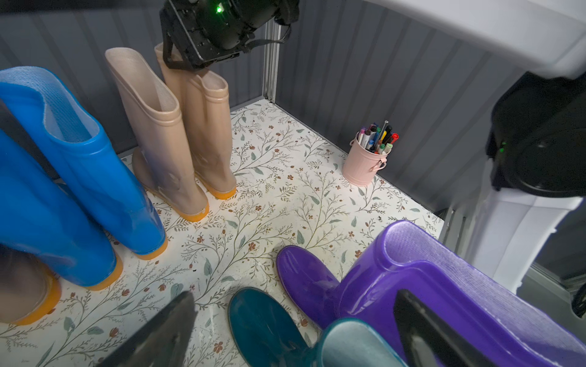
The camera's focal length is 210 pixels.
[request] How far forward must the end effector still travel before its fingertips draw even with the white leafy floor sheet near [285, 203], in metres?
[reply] 0.373 m
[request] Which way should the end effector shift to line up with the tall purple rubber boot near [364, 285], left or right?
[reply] Right
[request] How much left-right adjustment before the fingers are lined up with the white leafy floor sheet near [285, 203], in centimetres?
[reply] Left by 1.9 cm
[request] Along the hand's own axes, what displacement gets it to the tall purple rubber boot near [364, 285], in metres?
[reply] Right by 0.072 m, then down by 0.091 m, then forward by 0.078 m
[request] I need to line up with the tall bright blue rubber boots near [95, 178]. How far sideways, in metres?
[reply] Left by 0.210 m
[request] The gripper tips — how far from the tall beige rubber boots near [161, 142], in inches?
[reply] 10.4 in
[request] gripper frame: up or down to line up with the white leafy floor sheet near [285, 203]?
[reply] Down
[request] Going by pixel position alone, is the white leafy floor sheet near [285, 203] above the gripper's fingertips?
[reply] Yes
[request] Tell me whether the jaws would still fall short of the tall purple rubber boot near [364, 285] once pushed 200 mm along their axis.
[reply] No
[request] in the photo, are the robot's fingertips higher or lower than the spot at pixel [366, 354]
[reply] Higher
